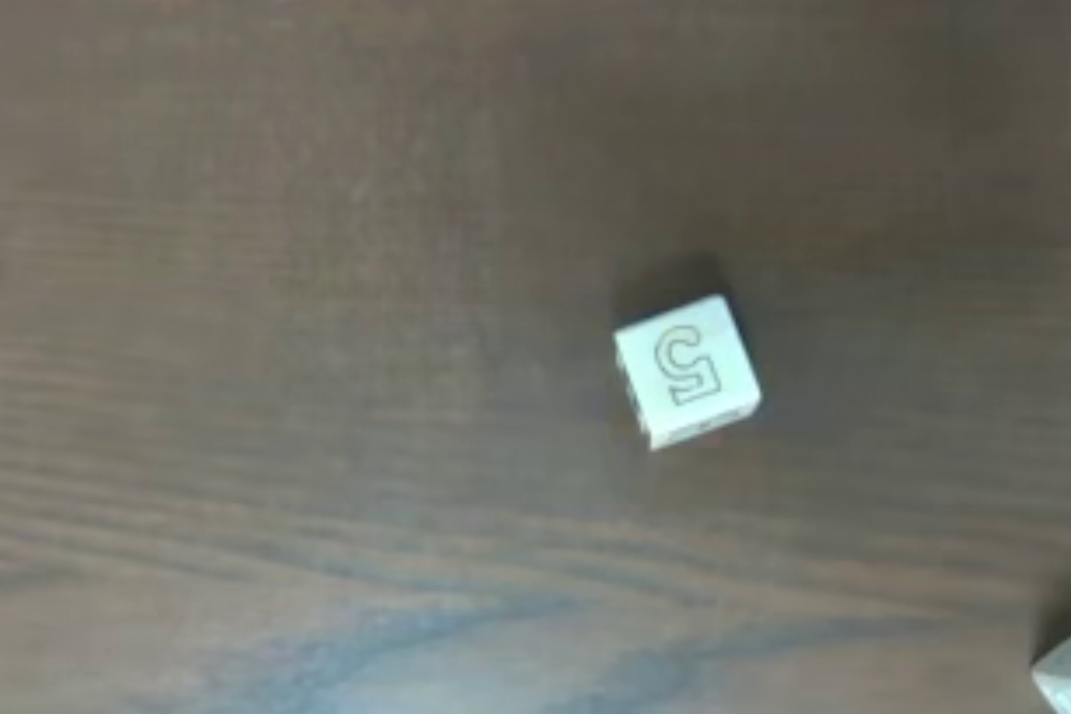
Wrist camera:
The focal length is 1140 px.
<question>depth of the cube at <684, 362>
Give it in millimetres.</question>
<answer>Its depth is about 292 millimetres.</answer>
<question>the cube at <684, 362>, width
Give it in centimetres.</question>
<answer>3.1 centimetres</answer>
